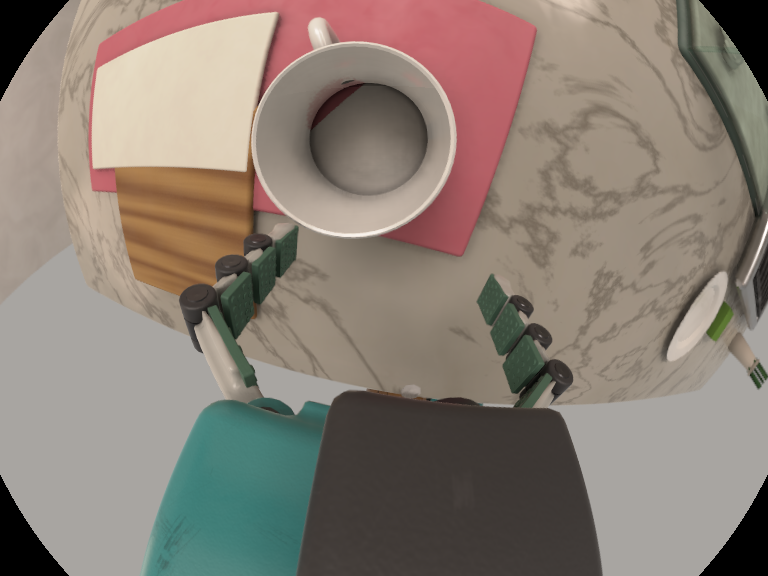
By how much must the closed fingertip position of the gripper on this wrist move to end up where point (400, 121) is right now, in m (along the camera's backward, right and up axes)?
(-0.029, 0.008, 0.121)

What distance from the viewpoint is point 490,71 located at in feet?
0.477

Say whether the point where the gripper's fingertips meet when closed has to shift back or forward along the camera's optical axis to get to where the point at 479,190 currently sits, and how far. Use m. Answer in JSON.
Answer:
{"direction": "forward", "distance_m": 0.057}

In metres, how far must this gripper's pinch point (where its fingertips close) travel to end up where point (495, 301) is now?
0.062

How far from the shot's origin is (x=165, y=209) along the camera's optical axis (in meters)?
0.216

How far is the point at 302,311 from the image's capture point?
11.82 inches

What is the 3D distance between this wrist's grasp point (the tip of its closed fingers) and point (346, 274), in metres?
0.128

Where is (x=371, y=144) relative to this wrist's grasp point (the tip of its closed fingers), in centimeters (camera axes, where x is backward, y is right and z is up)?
(-4.1, -1.6, 10.5)

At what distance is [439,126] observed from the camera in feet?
0.429

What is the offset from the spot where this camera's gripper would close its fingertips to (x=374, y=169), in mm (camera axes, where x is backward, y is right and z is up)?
(-53, -14, 87)

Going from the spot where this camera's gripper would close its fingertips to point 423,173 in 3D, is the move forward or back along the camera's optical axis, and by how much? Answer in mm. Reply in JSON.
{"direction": "forward", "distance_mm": 23}

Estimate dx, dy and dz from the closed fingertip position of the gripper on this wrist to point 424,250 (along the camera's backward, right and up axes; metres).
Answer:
(-0.099, 0.034, 0.023)

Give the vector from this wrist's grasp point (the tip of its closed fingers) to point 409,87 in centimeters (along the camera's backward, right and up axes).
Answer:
(1.3, 1.1, 12.1)

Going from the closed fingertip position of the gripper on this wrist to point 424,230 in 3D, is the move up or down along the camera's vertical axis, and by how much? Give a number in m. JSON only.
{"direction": "up", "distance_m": 0.039}

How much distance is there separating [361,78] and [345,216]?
110 millimetres

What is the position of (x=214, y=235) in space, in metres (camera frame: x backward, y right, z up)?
(-0.235, -0.185, 0.057)

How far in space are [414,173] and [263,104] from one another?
135mm

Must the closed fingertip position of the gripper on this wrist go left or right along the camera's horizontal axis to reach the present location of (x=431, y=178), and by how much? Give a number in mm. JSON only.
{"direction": "right", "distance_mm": 23}

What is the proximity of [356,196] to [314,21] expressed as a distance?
0.476 ft

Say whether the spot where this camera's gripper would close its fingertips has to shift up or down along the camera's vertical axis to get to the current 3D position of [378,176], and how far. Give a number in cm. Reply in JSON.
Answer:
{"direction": "up", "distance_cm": 8.2}
